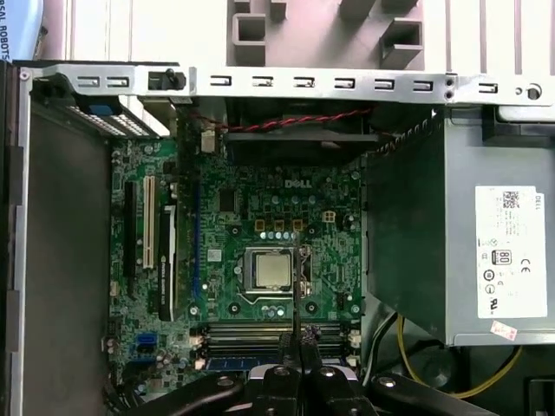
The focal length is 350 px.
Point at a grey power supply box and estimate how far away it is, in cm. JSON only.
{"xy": [463, 227], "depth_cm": 20.1}
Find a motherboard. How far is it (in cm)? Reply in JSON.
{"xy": [214, 237], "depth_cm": 33.5}
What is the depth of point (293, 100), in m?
0.189
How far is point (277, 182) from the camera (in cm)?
33.9
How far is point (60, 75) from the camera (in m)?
0.182
